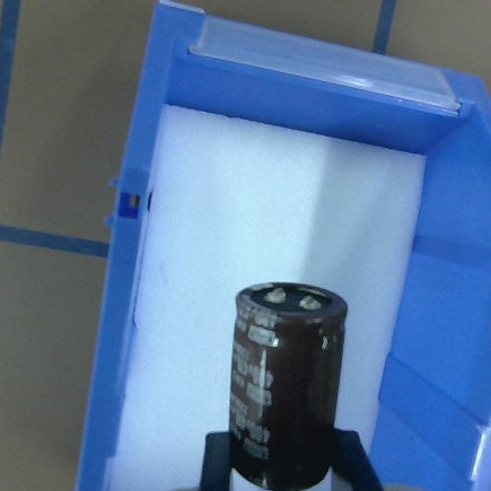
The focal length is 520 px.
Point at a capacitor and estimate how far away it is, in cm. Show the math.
Pixel: (283, 388)
Endpoints: (231, 383), (338, 390)
Apparent span = sqrt((338 - 231)^2 + (390 - 383)^2) = 107 px
Actual span: about 3.1 cm
Depth = focal length * actual span / apparent span = 520 * 3.1 / 107 = 15.1 cm
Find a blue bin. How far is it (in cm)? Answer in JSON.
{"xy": [464, 373], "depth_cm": 30.3}
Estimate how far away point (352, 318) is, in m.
0.369
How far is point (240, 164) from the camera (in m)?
0.341
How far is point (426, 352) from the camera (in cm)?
34.1
